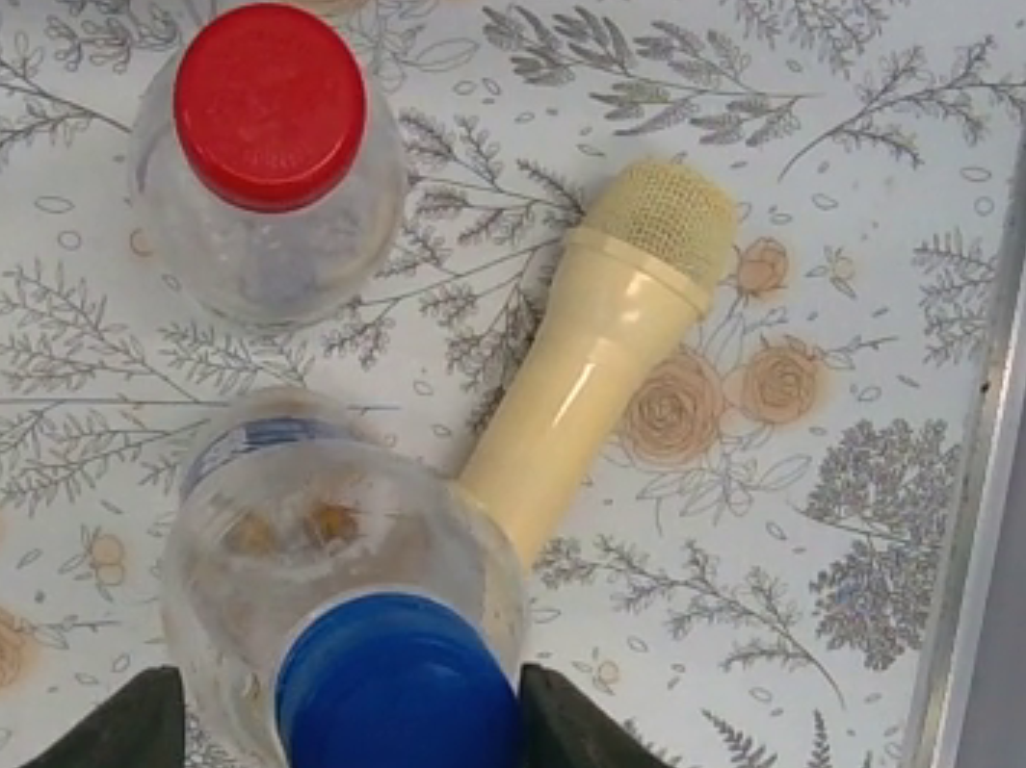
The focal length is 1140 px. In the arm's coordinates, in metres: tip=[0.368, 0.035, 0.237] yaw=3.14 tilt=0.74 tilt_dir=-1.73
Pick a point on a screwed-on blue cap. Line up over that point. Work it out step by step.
Screwed-on blue cap: pixel (400, 723)
Going straight down, the gripper lands at: (351, 692)
Gap right in the picture ≈ 0.004 m
Gap up in the picture ≈ 0.000 m
Picture right, in the arm's axes = (cos(yaw), sin(yaw)) = (cos(3.14), sin(3.14)) = (-1.000, 0.002)
Picture up, in the arm's axes = (-sin(yaw), cos(yaw)) = (-0.002, -1.000)
Move = gap right · picture right + gap up · picture up = 0.004 · (-1.000, 0.002) + 0.000 · (-0.002, -1.000) = (-0.004, 0.000) m
Goal = tip + move = (0.368, 0.035) + (-0.004, 0.000) = (0.364, 0.035) m
Distance to move = √((-0.004)² + 0.000²) = 0.004 m
Lined up before the move (within 0.02 m)? 0.004 < 0.02, so yes
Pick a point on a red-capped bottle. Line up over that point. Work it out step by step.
Red-capped bottle: pixel (270, 189)
Going straight down, the gripper lands at: (351, 692)
Gap right in the picture ≈ -0.007 m
Gap up in the picture ≈ 0.072 m
Picture right, in the arm's axes = (cos(yaw), sin(yaw)) = (cos(3.14), sin(3.14)) = (-1.000, 0.002)
Picture up, in the arm's axes = (-sin(yaw), cos(yaw)) = (-0.002, -1.000)
Move = gap right · picture right + gap up · picture up = -0.007 · (-1.000, 0.002) + 0.072 · (-0.002, -1.000) = (0.007, -0.072) m
Goal = tip + move = (0.368, 0.035) + (0.007, -0.072) = (0.375, -0.037) m
Distance to move = √(0.007² + (-0.072)²) = 0.072 m
Lined up before the move (within 0.02 m)? 0.072 ≥ 0.02, so no
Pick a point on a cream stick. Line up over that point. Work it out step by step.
Cream stick: pixel (579, 376)
Going straight down, the gripper lands at: (351, 692)
Gap right in the picture ≈ 0.092 m
Gap up in the picture ≈ 0.043 m
Picture right, in the arm's axes = (cos(yaw), sin(yaw)) = (cos(3.14), sin(3.14)) = (-1.000, 0.002)
Picture up, in the arm's axes = (-sin(yaw), cos(yaw)) = (-0.002, -1.000)
Move = gap right · picture right + gap up · picture up = 0.092 · (-1.000, 0.002) + 0.043 · (-0.002, -1.000) = (-0.092, -0.043) m
Goal = tip + move = (0.368, 0.035) + (-0.092, -0.043) = (0.276, -0.008) m
Distance to move = √((-0.092)² + (-0.043)²) = 0.102 m
Lined up before the move (within 0.02 m)? 0.102 ≥ 0.02, so no
